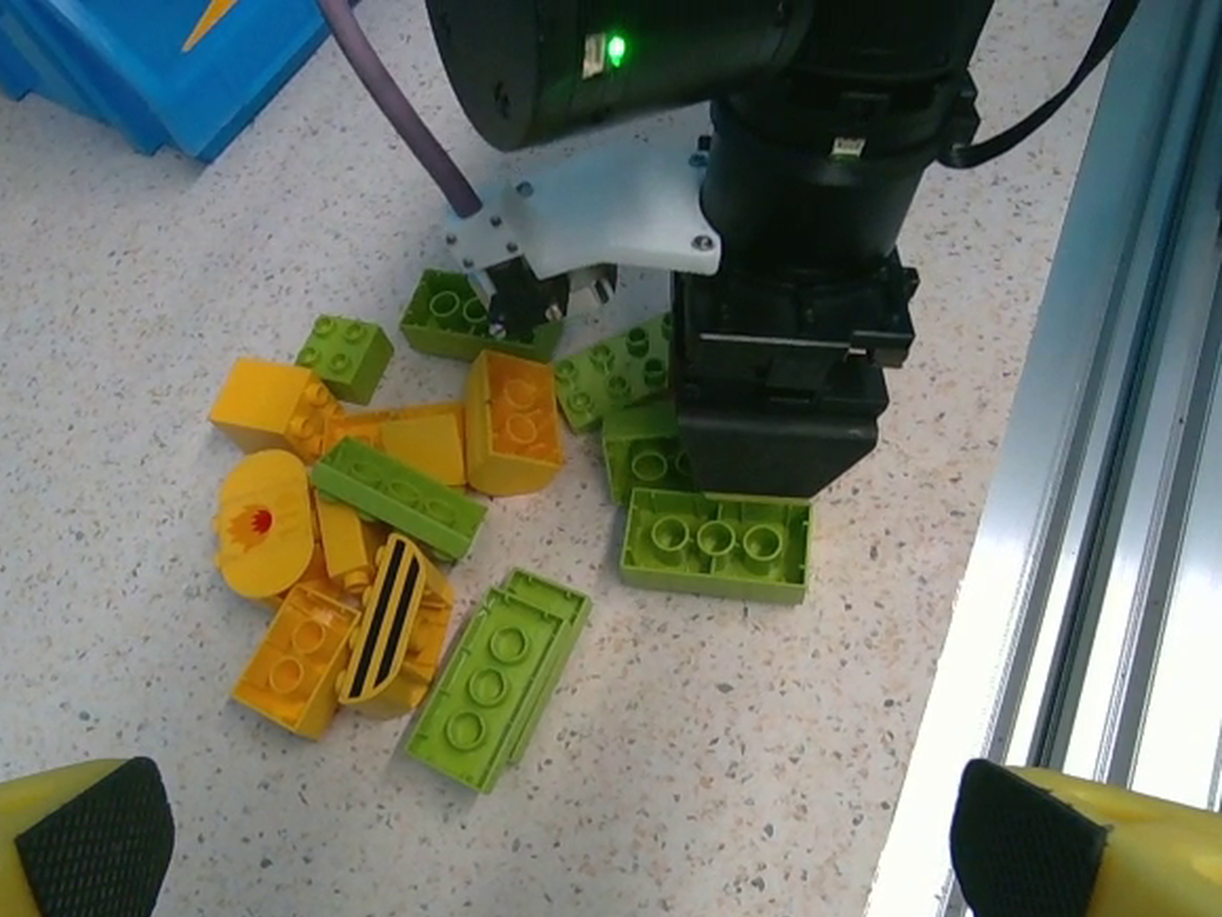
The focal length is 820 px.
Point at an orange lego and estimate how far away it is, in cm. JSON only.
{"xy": [517, 454], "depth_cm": 31.0}
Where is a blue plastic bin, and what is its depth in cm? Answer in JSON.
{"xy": [119, 62], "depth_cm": 38.9}
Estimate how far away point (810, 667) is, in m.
0.283
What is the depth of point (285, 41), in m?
0.449
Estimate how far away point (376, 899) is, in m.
0.281
